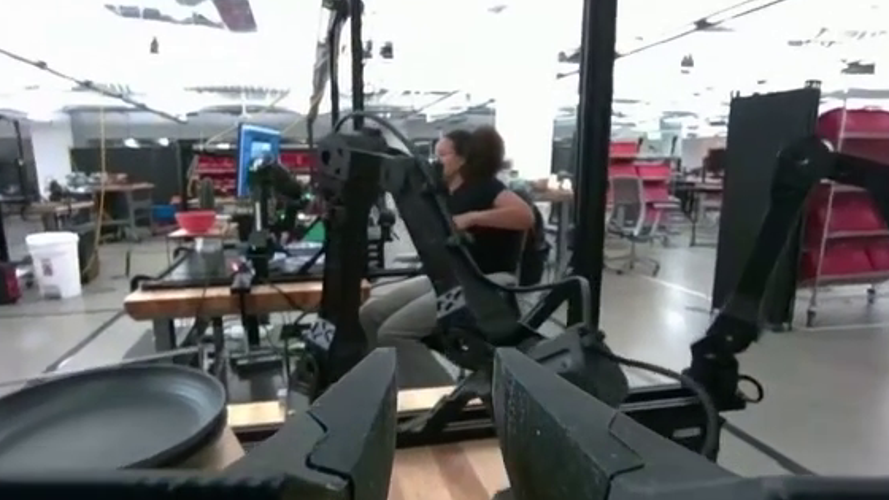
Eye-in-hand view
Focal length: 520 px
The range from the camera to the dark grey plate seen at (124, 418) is 43 cm.
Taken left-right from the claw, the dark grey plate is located 25 cm left.
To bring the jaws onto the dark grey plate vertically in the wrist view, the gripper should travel 20 cm down.
